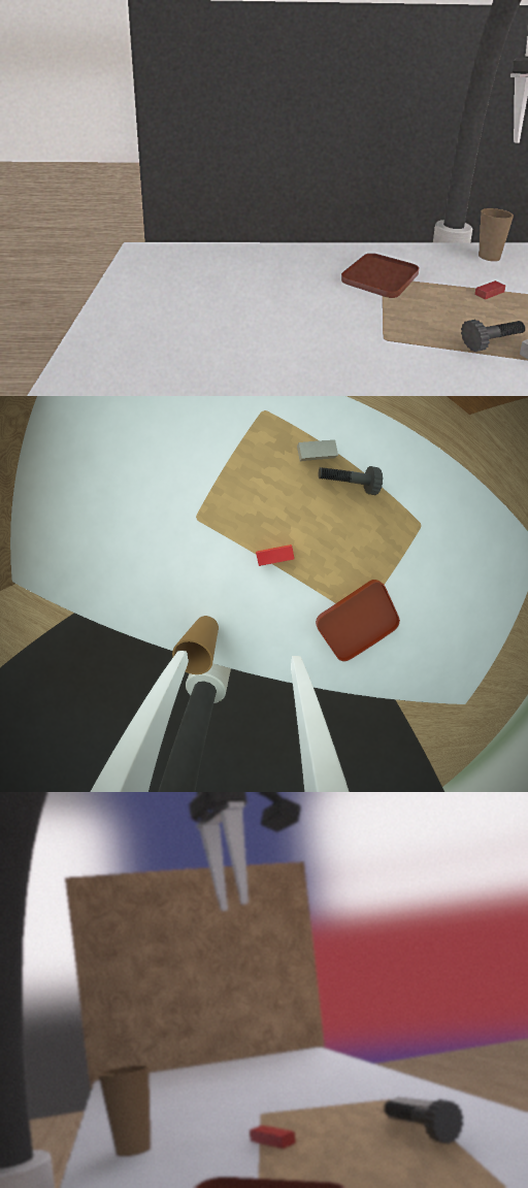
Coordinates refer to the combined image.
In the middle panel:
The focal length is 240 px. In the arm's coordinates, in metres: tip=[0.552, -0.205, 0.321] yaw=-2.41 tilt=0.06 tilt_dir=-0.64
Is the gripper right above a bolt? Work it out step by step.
Bolt: pixel (367, 479)
Spot straight below the gripper: (257, 556)
Offset right in the picture ~ 0.168 m
Offset up in the picture ~ 0.141 m
Picture right, in the arm's axes = (cos(yaw), sin(yaw)) = (cos(-2.41), sin(-2.41)) = (-0.744, -0.668)
Picture up, in the arm's axes = (-sin(yaw), cos(yaw)) = (0.668, -0.744)
Move = offset right * picture right + offset up * picture up = 0.168 * (-0.744, -0.668) + 0.141 * (0.668, -0.744) = (-0.031, -0.217) m
New position = tip + move = (0.552, -0.205) + (-0.031, -0.217) = (0.521, -0.422) m
Length of the move = sqrt((-0.031)**2 + (-0.217)**2) = 0.219 m
Lined up (within 0.02 m)? 0.219 >= 0.02, so no
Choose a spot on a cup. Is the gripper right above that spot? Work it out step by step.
Cup: pixel (195, 651)
Spot straight below the gripper: (257, 556)
Offset right in the picture ~ -0.103 m
Offset up in the picture ~ -0.164 m
Picture right, in the arm's axes = (cos(yaw), sin(yaw)) = (cos(-2.41), sin(-2.41)) = (-0.744, -0.668)
Picture up, in the arm's axes = (-sin(yaw), cos(yaw)) = (0.668, -0.744)
Move = offset right * picture right + offset up * picture up = -0.103 * (-0.744, -0.668) + (-0.164) * (0.668, -0.744) = (-0.033, 0.191) m
New position = tip + move = (0.552, -0.205) + (-0.033, 0.191) = (0.519, -0.014) m
Length of the move = sqrt((-0.033)**2 + 0.191**2) = 0.194 m
Lined up (within 0.02 m)? 0.194 >= 0.02, so no
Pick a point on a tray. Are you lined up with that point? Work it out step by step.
Tray: pixel (358, 621)
Spot straight below the gripper: (257, 556)
Offset right in the picture ~ 0.198 m
Offset up in the picture ~ -0.117 m
Picture right, in the arm's axes = (cos(yaw), sin(yaw)) = (cos(-2.41), sin(-2.41)) = (-0.744, -0.668)
Picture up, in the arm's axes = (-sin(yaw), cos(yaw)) = (0.668, -0.744)
Move = offset right * picture right + offset up * picture up = 0.198 * (-0.744, -0.668) + (-0.117) * (0.668, -0.744) = (-0.225, -0.045) m
New position = tip + move = (0.552, -0.205) + (-0.225, -0.045) = (0.327, -0.250) m
Length of the move = sqrt((-0.225)**2 + (-0.045)**2) = 0.229 m
Lined up (within 0.02 m)? 0.229 >= 0.02, so no
